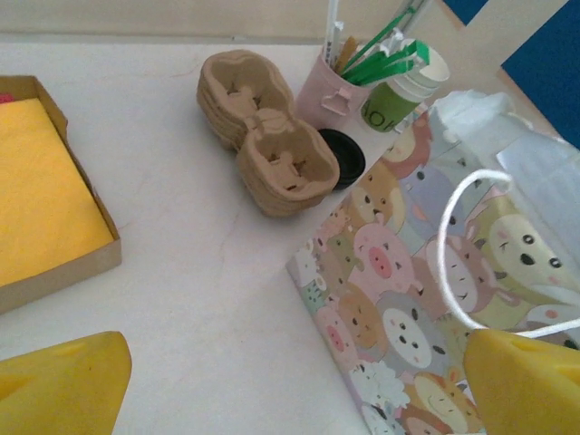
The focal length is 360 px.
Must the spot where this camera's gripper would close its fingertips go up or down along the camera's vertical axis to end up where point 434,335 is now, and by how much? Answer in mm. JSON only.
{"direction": "down", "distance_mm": 52}

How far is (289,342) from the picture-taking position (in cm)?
38.7

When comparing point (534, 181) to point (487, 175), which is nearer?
point (487, 175)

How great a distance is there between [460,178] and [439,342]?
121mm

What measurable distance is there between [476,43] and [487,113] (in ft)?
1.926

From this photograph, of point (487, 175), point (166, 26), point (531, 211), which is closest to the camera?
point (487, 175)

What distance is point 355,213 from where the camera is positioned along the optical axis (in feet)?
0.979

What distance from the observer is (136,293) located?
0.351 meters

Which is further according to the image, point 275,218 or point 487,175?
point 275,218

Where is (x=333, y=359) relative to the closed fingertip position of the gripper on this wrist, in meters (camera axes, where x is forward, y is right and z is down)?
(0.299, 0.046, 0.122)

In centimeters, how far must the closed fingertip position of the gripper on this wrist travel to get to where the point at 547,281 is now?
16.5

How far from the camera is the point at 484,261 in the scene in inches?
8.41

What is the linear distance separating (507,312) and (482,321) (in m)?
0.018

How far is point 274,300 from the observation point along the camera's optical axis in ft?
1.325

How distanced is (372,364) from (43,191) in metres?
0.355

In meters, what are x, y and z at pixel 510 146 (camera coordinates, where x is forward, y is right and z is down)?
(0.234, 0.146, -0.047)

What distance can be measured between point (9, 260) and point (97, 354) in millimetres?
299

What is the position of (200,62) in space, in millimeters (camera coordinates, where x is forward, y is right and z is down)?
(548, -139, -238)

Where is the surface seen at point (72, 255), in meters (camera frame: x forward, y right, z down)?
(0.324, -0.199, 0.035)

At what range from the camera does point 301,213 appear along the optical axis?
1.575 feet

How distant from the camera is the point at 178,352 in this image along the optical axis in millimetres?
339

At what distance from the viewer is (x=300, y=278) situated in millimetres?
408

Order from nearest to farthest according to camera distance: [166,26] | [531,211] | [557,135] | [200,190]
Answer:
1. [531,211]
2. [200,190]
3. [166,26]
4. [557,135]

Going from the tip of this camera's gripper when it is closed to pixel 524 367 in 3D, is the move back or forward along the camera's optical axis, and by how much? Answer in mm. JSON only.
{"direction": "back", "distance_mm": 23}

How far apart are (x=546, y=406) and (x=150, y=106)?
50.1 cm

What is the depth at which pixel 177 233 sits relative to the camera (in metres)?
0.398

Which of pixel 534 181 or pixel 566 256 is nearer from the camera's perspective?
pixel 566 256
